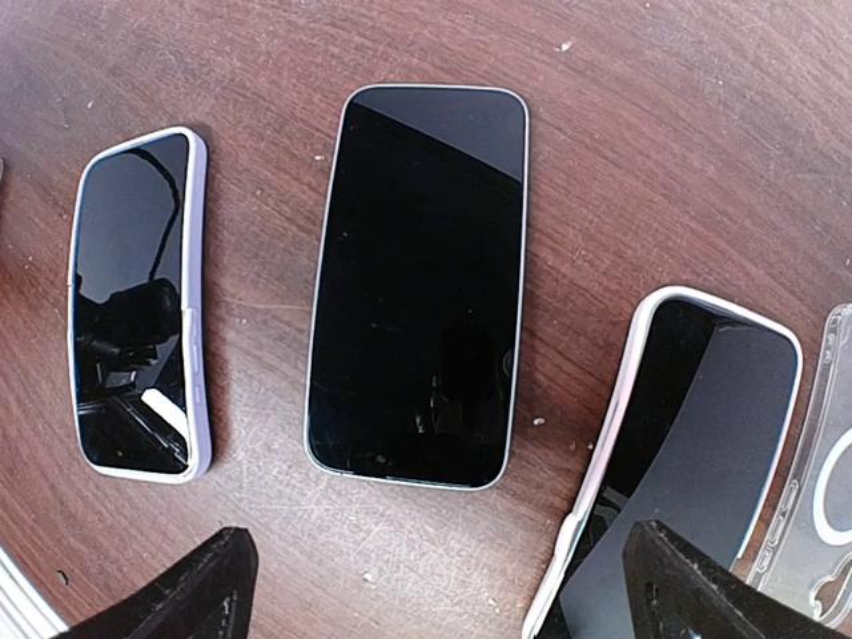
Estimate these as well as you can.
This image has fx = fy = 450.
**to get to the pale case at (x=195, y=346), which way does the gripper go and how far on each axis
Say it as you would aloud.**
Nine centimetres to the left; one centimetre up; eight centimetres forward.

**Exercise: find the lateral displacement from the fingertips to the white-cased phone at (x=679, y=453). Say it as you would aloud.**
Nine centimetres to the right.

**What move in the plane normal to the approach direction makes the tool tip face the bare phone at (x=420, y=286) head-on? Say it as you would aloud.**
One centimetre to the left; three centimetres up.

